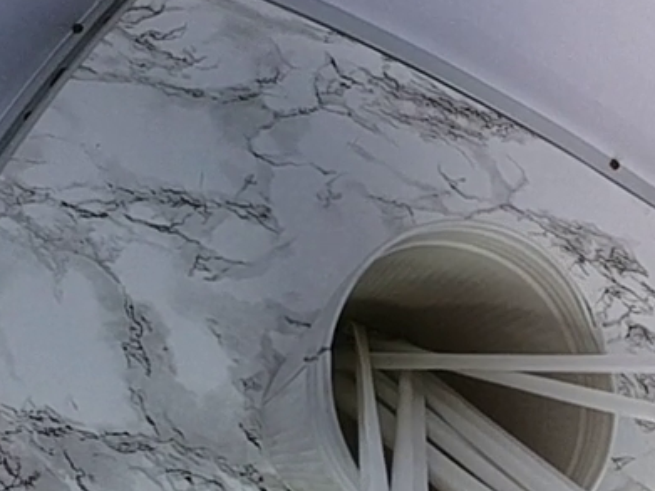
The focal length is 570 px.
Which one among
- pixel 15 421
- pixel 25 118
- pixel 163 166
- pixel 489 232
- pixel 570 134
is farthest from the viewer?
pixel 570 134

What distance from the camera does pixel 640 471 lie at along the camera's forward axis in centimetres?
32.4

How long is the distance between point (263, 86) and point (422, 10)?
138mm

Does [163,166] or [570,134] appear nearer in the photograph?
[163,166]

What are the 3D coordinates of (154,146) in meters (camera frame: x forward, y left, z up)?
(0.338, 0.107, 0.062)

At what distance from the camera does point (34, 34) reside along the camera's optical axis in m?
0.36

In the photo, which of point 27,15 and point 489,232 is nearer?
point 489,232

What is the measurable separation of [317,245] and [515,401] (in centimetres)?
15.9

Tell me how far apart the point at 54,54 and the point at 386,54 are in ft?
0.86

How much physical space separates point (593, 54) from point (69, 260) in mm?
375

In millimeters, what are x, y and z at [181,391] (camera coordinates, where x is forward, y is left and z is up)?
(288, 79, -76)

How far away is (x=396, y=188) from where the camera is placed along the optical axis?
1.191 ft

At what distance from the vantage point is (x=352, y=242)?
0.34 metres

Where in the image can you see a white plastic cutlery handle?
[407,485]

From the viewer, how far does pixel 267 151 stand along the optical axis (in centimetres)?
35.3

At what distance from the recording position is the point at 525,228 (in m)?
0.37

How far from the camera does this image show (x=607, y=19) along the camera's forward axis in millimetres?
337

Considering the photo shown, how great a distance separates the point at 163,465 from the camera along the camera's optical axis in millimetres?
272
